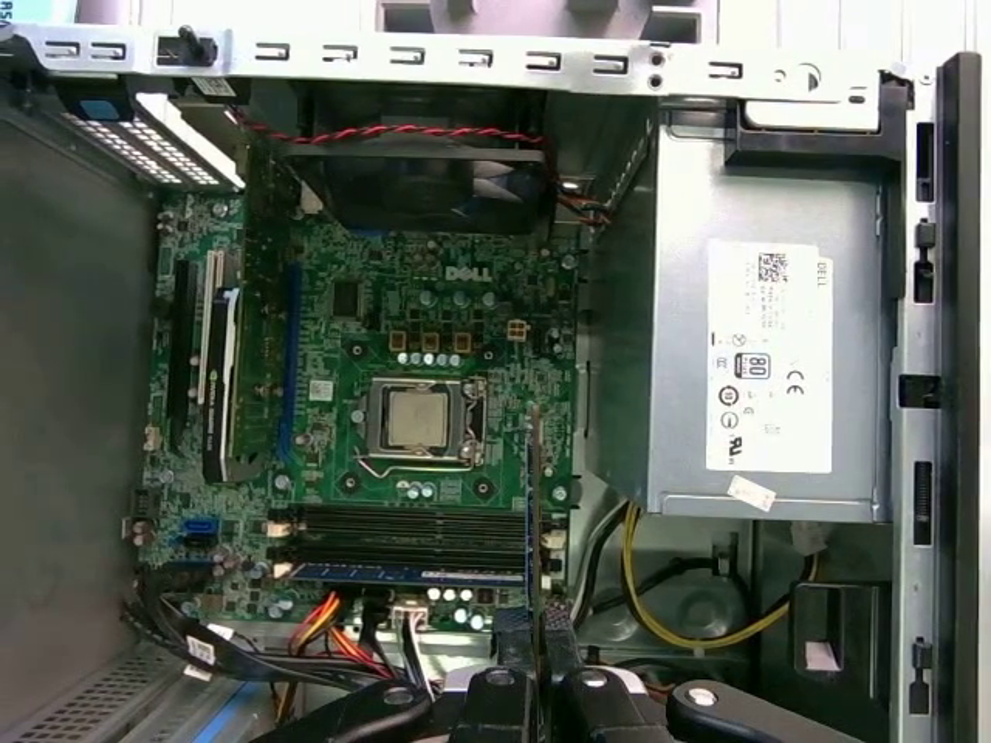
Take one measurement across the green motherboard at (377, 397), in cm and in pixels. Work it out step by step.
Physical span ≈ 24.2 cm
Endpoints: (150, 377), (573, 416)
Apparent span = √((573 - 150)² + (416 - 377)²) = 425 px
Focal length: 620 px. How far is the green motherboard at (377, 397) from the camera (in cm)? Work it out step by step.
Distance = focal length × physical span / apparent span = 620 × 24.2 / 425 = 35.3 cm
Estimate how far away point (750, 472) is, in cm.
20.6
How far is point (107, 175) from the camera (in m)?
0.31
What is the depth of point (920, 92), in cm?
20.2
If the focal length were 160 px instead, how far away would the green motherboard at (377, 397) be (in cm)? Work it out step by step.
Distance = focal length × physical span / apparent span = 160 × 24.2 / 425 = 9.1 cm
